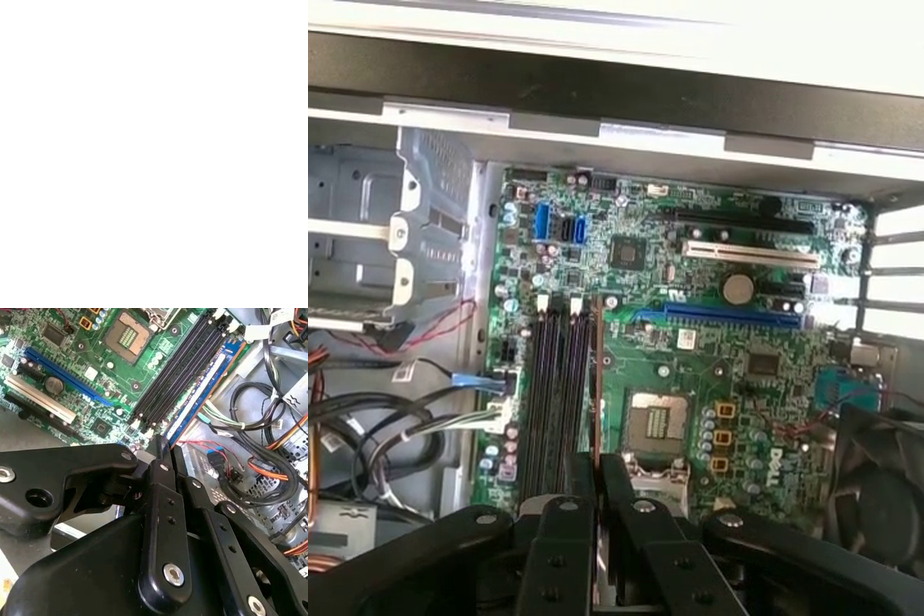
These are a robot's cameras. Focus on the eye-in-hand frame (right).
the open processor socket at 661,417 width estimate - 40 millimeters
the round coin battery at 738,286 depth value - 331 millimeters
